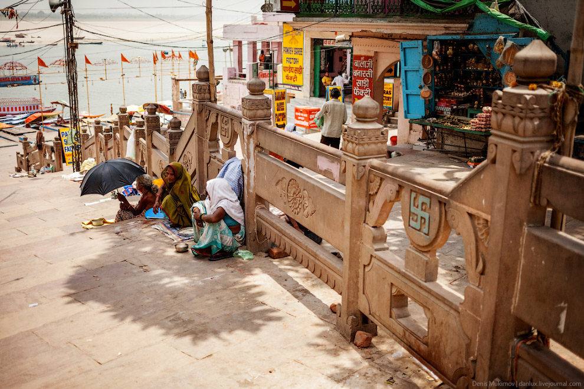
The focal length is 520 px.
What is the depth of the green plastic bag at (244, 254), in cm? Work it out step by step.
Edges: (233, 253), (253, 257)
Actual size ≈ 29.2 cm
Apparent size = √((253 - 233)² + (257 - 253)²) = 20 px
Depth = focal length × actual size / apparent size = 520 × 29.2 / 20 = 759.2 cm
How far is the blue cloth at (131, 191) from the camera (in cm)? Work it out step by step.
Edges: (121, 192), (136, 190)
Actual size ≈ 33.0 cm
Apparent size = √((136 - 121)² + (192 - 190)²) = 15 px
Depth = focal length × actual size / apparent size = 520 × 33.0 / 15 = 1144.0 cm
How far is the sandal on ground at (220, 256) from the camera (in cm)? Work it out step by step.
Edges: (208, 258), (232, 252)
Actual size ≈ 35.1 cm
Apparent size = √((232 - 208)² + (258 - 252)²) = 25 px
Depth = focal length × actual size / apparent size = 520 × 35.1 / 25 = 730.1 cm
